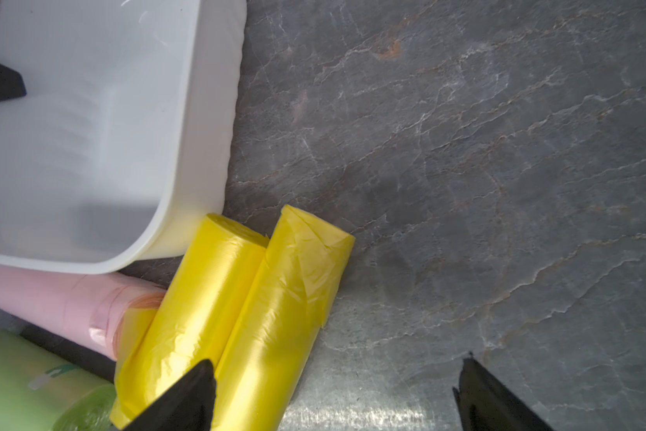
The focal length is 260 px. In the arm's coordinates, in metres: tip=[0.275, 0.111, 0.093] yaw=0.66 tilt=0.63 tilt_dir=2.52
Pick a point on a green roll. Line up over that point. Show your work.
Green roll: at (32, 400)
Going straight down, the gripper lands at: (359, 328)
Offset right in the image: about -0.216 m
Offset up in the image: about -0.048 m
Image right, in the arm's axes = (cos(yaw), sin(yaw)) = (cos(0.66), sin(0.66)) = (0.790, 0.613)
Image up, in the arm's axes = (-sin(yaw), cos(yaw)) = (-0.613, 0.790)
Move = offset right * image right + offset up * image up = -0.216 * (0.790, 0.613) + (-0.048) * (-0.613, 0.790) = (-0.141, -0.170) m
Target = tip + move = (0.275, 0.111) + (-0.141, -0.170) = (0.134, -0.059) m
Length of the move = sqrt((-0.141)^2 + (-0.170)^2) = 0.221 m
Already lined up (within 0.02 m)? 0.221 >= 0.02, so no
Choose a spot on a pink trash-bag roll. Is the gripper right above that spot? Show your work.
Pink trash-bag roll: at (79, 306)
Going straight down, the gripper lands at: (359, 328)
Offset right in the image: about -0.170 m
Offset up in the image: about 0.013 m
Image right, in the arm's axes = (cos(yaw), sin(yaw)) = (cos(0.66), sin(0.66)) = (0.790, 0.613)
Image up, in the arm's axes = (-sin(yaw), cos(yaw)) = (-0.613, 0.790)
Move = offset right * image right + offset up * image up = -0.170 * (0.790, 0.613) + 0.013 * (-0.613, 0.790) = (-0.142, -0.094) m
Target = tip + move = (0.275, 0.111) + (-0.142, -0.094) = (0.133, 0.017) m
Length of the move = sqrt((-0.142)^2 + (-0.094)^2) = 0.170 m
Lined up (within 0.02 m)? 0.170 >= 0.02, so no
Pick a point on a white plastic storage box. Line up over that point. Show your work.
White plastic storage box: at (92, 179)
Going straight down, the gripper lands at: (359, 328)
Offset right in the image: about -0.229 m
Offset up in the image: about 0.104 m
Image right, in the arm's axes = (cos(yaw), sin(yaw)) = (cos(0.66), sin(0.66)) = (0.790, 0.613)
Image up, in the arm's axes = (-sin(yaw), cos(yaw)) = (-0.613, 0.790)
Move = offset right * image right + offset up * image up = -0.229 * (0.790, 0.613) + 0.104 * (-0.613, 0.790) = (-0.245, -0.058) m
Target = tip + move = (0.275, 0.111) + (-0.245, -0.058) = (0.030, 0.053) m
Length of the move = sqrt((-0.245)^2 + (-0.058)^2) = 0.252 m
Already lined up (within 0.02 m)? 0.252 >= 0.02, so no
